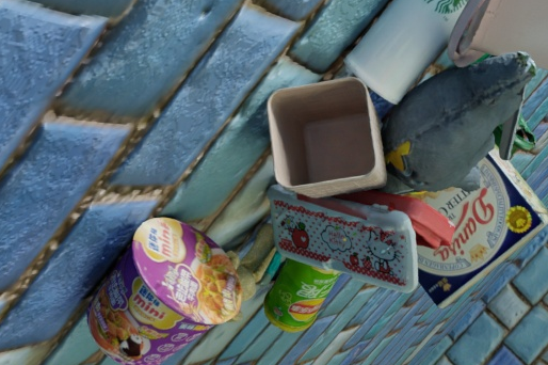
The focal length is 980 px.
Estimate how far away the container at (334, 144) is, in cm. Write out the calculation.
Endpoints: (318, 82), (333, 196)
Actual size ~ 10.5 cm
Apparent size = sqrt((333 - 318)**2 + (196 - 82)**2) = 115 px
Depth = focal length * actual size / apparent size = 980 * 10.5 / 115 = 89.5 cm
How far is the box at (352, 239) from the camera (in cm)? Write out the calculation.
Endpoints: (271, 218), (417, 255)
Actual size ~ 14.9 cm
Apparent size = sqrt((417 - 271)**2 + (255 - 218)**2) = 151 px
Depth = focal length * actual size / apparent size = 980 * 14.9 / 151 = 96.7 cm
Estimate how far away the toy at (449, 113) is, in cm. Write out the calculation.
Endpoints: (383, 121), (515, 121)
Actual size ~ 13.1 cm
Apparent size = 515 - 383 = 132 px
Depth = focal length * actual size / apparent size = 980 * 13.1 / 132 = 97.3 cm
